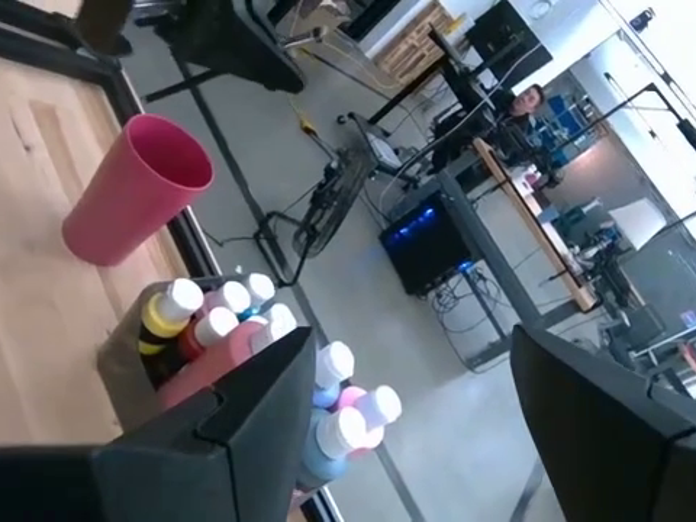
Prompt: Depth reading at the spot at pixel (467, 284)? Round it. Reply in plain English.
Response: The estimated depth of the spot at pixel (467, 284) from the camera is 3.23 m.

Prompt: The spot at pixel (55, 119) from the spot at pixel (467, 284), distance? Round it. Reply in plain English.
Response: From the spot at pixel (55, 119) to the spot at pixel (467, 284) it is 2.97 m.

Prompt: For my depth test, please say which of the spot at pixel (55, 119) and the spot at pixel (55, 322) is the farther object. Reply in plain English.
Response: In this photo, of the spot at pixel (55, 119) and the spot at pixel (55, 322), the more distant one is the spot at pixel (55, 119).

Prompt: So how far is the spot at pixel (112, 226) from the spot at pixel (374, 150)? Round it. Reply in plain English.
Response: The actual distance between the spot at pixel (112, 226) and the spot at pixel (374, 150) is close to 3.11 m.

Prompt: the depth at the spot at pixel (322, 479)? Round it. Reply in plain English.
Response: Measured from the camera, the spot at pixel (322, 479) is 0.32 m away.

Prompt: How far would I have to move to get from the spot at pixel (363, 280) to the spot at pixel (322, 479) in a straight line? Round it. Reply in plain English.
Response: The real-world distance between the spot at pixel (363, 280) and the spot at pixel (322, 479) is approximately 2.34 m.

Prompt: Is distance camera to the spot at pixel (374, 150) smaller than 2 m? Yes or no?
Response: no

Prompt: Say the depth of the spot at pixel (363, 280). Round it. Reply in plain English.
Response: The distance from the camera to the spot at pixel (363, 280) is 2.65 m.

